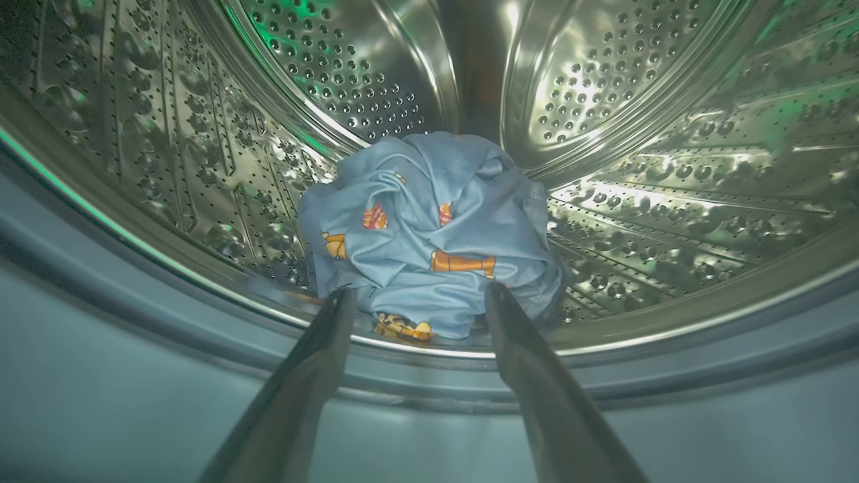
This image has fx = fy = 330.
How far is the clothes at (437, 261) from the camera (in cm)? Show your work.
True span ≈ 12.0 cm
Opposite edges: (408, 135), (455, 340)
Span in the image = √((455 − 408)² + (340 − 135)²) = 210 px
Distance = focal length × true span ÷ span in the image = 330 × 12.0 ÷ 210 = 18.9 cm
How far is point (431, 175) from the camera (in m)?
0.18
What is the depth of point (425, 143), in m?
0.19
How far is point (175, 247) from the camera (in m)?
0.14
